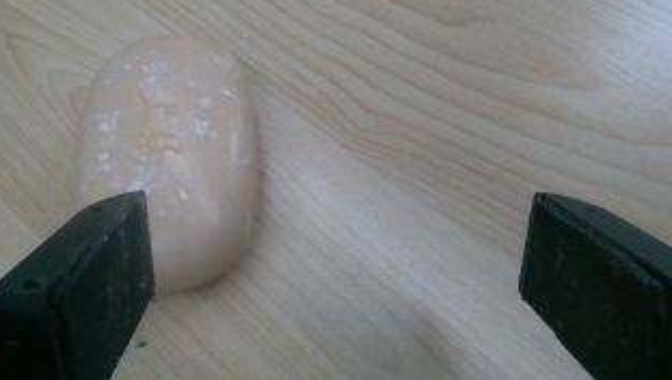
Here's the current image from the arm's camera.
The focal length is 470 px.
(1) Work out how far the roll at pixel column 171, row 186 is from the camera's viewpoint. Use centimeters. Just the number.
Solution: 12.8
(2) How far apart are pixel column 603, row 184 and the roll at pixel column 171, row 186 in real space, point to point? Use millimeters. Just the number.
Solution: 139
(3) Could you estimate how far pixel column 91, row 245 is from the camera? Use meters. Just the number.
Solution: 0.072
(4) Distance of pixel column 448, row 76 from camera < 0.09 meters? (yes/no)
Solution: No.
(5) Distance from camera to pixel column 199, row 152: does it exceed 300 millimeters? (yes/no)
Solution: No.
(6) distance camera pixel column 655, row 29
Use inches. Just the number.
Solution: 7.5
